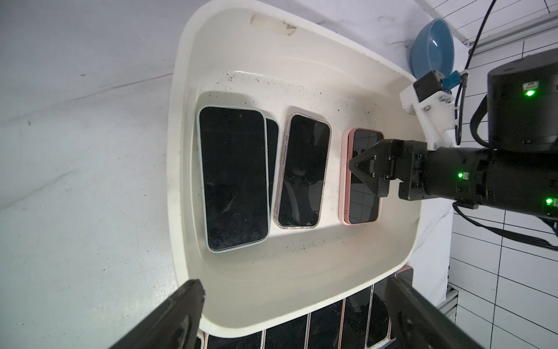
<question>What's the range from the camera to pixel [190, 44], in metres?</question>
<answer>0.139</answer>
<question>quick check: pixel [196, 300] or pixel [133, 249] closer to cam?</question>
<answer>pixel [196, 300]</answer>
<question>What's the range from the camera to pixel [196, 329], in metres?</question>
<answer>0.091</answer>
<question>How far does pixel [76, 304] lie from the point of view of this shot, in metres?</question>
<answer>0.175</answer>
